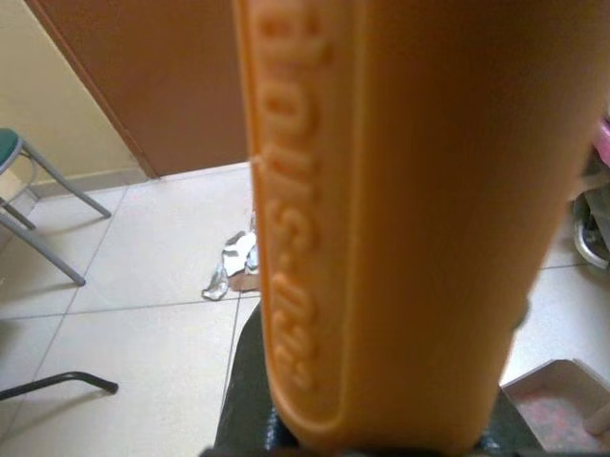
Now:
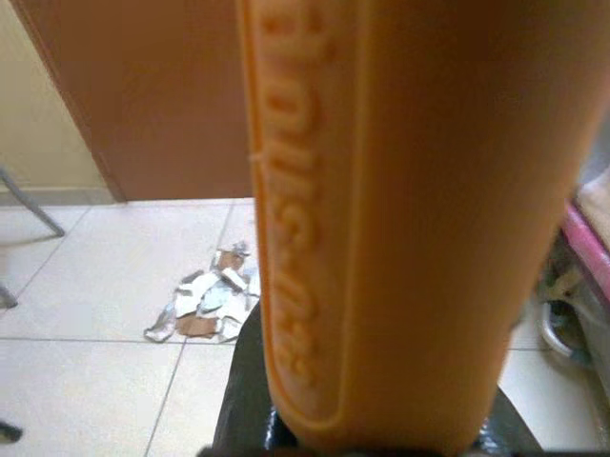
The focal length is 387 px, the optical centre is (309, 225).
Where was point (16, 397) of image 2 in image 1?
[104, 359]
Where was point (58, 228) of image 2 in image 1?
[104, 210]
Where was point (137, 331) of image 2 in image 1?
[195, 293]
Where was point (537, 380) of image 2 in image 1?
[574, 293]
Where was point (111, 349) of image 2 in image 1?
[175, 311]
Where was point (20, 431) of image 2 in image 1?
[116, 385]
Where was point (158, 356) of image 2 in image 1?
[218, 312]
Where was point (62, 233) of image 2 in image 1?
[108, 214]
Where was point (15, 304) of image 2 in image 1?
[84, 282]
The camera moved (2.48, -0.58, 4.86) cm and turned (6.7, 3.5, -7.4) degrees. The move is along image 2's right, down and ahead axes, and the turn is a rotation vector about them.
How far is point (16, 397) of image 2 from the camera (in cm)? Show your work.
Same point in image 1: (104, 359)
Lens distortion: small
With the camera's turn undone = (104, 359) rotated by (-6.7, -3.5, 7.4) degrees = (42, 386)
Disparity in x = 42 − 16 = 26 px
Pixels from centre = 42 − 309 = -267 px
Depth = (focal length × move right − pixels from centre × move ahead) / disparity = (387 × 2.48 − (-267) × 4.86) / 26 = (959.76 − (-1297.62)) / 26 = 2257.38 / 26 = 86.8 cm
